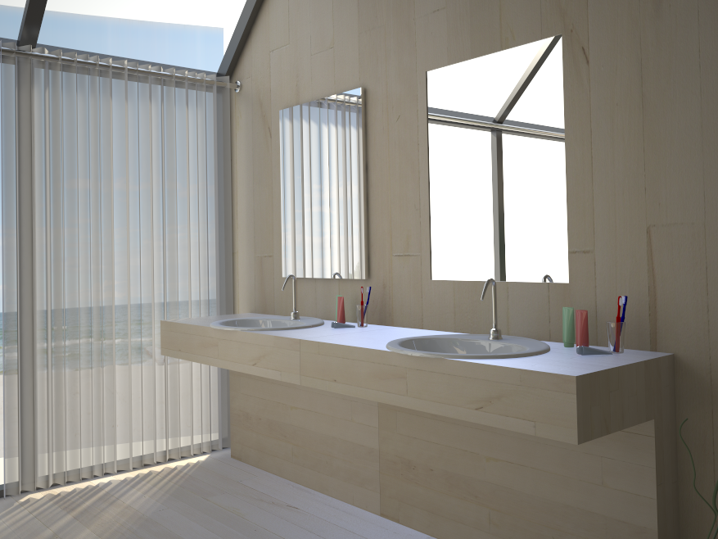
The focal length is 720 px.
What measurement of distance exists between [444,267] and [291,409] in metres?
1.13

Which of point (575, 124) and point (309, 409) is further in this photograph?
point (309, 409)

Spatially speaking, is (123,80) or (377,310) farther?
(123,80)

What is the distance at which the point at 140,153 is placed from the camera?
3755mm

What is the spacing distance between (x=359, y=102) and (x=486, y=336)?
1.25 metres

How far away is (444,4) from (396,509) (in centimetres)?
206

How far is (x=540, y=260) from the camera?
2586mm

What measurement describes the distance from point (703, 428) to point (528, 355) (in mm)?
546

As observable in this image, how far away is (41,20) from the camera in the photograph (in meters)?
3.37

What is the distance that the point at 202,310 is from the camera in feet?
13.0

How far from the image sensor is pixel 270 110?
384 centimetres

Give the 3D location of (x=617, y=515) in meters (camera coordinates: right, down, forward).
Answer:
(0.79, 0.75, 2.25)

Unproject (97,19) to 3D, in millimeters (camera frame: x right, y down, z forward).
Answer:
(-4821, -4615, 13136)

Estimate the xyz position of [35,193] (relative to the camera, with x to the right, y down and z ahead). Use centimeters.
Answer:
(-153, -36, 341)

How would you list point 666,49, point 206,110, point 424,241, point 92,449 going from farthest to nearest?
1. point 206,110
2. point 92,449
3. point 424,241
4. point 666,49

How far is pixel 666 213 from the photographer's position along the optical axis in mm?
2228

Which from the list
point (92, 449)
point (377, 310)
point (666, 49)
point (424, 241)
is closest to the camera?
point (666, 49)

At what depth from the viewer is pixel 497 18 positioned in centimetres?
268

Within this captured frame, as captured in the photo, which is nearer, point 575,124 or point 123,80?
point 575,124

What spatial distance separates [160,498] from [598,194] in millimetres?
2335

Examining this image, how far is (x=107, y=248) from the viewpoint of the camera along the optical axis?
3.62 m

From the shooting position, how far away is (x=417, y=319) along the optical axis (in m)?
3.06

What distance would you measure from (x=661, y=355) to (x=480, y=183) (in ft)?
3.05
